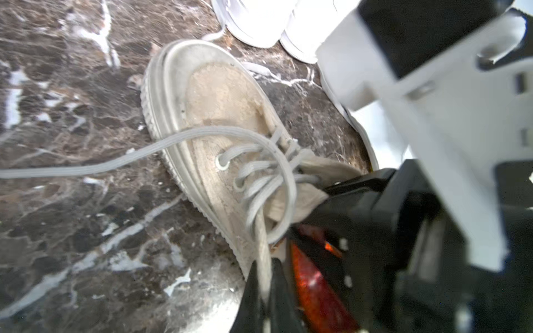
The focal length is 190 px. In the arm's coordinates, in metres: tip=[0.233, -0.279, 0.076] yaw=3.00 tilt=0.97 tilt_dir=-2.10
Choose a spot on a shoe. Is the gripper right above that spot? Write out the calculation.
Shoe: at (200, 90)
Spot straight below the gripper: (222, 259)
Error right in the image ≈ -0.040 m
Error up in the image ≈ 0.096 m
Image right, in the arm's axes = (cos(yaw), sin(yaw)) = (cos(3.00), sin(3.00)) = (-0.990, 0.141)
Image up, in the arm's axes = (-sin(yaw), cos(yaw)) = (-0.141, -0.990)
Move = error right × image right + error up × image up = -0.040 × (-0.990, 0.141) + 0.096 × (-0.141, -0.990) = (0.026, -0.101) m
Goal = tip + move = (0.233, -0.279) + (0.026, -0.101) = (0.259, -0.380) m
Distance to move = √(0.026² + (-0.101)²) = 0.104 m
Lined up (within 0.02 m)? 0.104 ≥ 0.02, so no
